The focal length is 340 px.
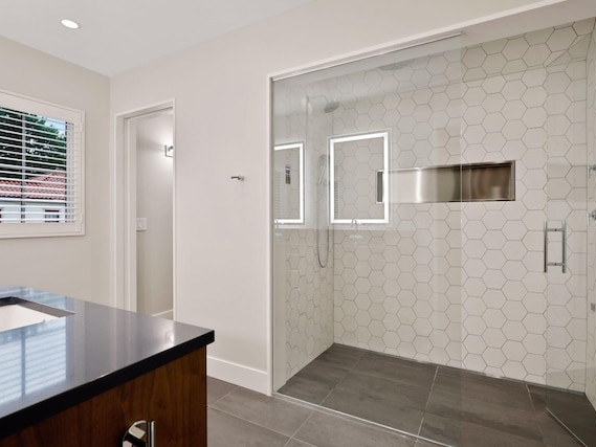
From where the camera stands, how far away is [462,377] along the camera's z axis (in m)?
2.47

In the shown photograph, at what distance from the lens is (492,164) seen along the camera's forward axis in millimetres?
2512

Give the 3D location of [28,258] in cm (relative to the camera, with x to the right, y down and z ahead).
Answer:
(-213, 27, 271)

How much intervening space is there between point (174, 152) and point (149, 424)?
2390 mm

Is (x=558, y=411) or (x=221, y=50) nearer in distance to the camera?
(x=558, y=411)

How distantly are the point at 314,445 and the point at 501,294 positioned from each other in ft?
5.64

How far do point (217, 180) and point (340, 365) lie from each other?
1.59 metres

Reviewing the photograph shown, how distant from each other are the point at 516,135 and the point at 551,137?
0.23 meters

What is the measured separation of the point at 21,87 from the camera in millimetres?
2664

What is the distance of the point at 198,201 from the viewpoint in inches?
104

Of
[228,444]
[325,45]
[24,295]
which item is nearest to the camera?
[24,295]

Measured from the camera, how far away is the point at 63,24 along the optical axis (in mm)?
2388

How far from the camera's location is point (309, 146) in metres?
2.27

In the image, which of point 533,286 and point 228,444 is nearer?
point 228,444

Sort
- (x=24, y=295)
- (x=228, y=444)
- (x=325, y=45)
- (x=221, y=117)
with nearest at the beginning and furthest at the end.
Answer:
(x=24, y=295) → (x=228, y=444) → (x=325, y=45) → (x=221, y=117)

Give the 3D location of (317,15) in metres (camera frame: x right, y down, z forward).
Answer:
(0.12, -1.30, 2.11)

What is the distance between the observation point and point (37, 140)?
2.74 m

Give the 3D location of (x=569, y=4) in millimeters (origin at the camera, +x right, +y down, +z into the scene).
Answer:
(1236, -997, 1540)

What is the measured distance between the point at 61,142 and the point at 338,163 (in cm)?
241

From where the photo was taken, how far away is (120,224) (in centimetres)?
324

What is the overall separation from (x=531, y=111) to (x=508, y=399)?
1.96 metres

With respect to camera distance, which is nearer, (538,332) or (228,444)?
(228,444)

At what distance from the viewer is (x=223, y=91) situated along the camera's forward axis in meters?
2.50
